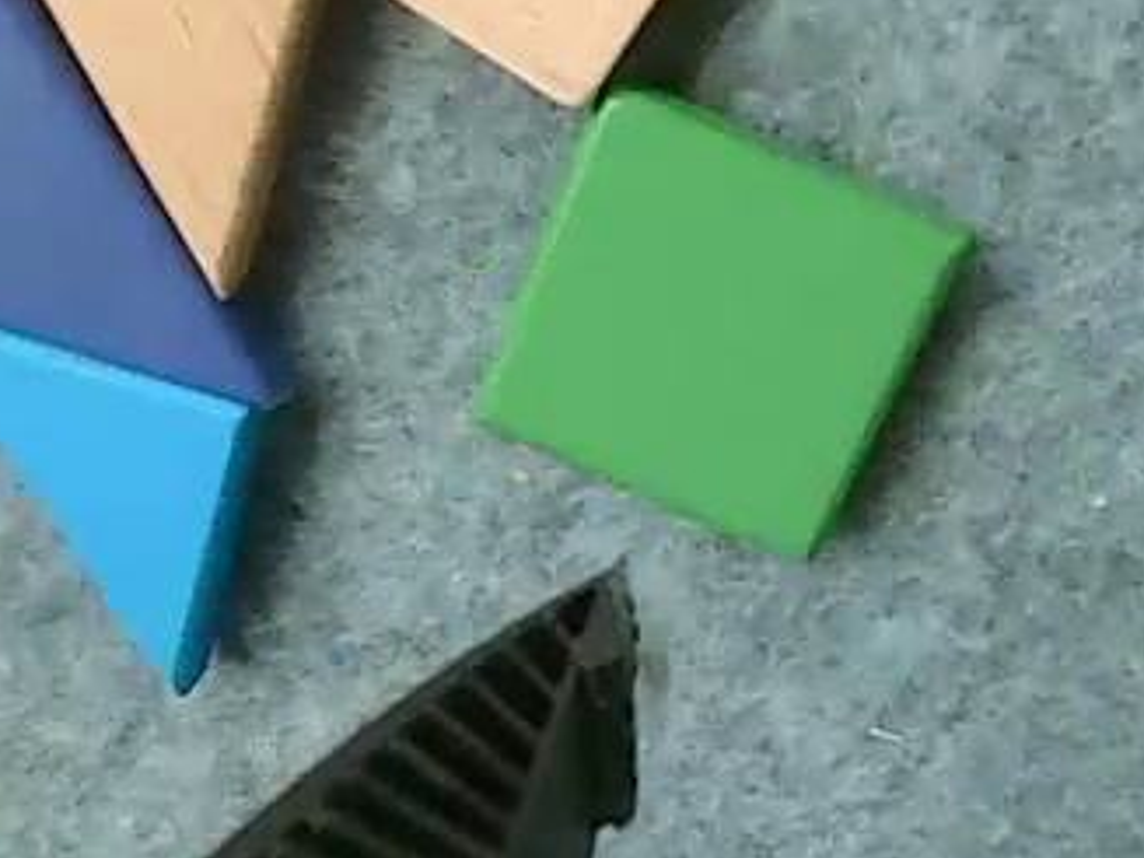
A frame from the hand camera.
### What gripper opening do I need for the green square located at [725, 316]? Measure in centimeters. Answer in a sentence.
To fit around the green square located at [725, 316], the fingers should spread 3.5 cm.

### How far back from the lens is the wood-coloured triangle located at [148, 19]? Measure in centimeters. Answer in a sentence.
In this image, the depth of the wood-coloured triangle located at [148, 19] is roughly 13.8 cm.

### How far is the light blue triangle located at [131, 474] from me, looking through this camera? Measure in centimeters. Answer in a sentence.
The range from the camera to the light blue triangle located at [131, 474] is 15.3 cm.

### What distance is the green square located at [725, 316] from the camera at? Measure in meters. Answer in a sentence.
From the lens, the green square located at [725, 316] is about 0.142 m away.

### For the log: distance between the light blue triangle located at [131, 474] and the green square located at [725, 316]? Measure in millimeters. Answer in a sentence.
A straight line from the light blue triangle located at [131, 474] to the green square located at [725, 316] would be 60 mm long.

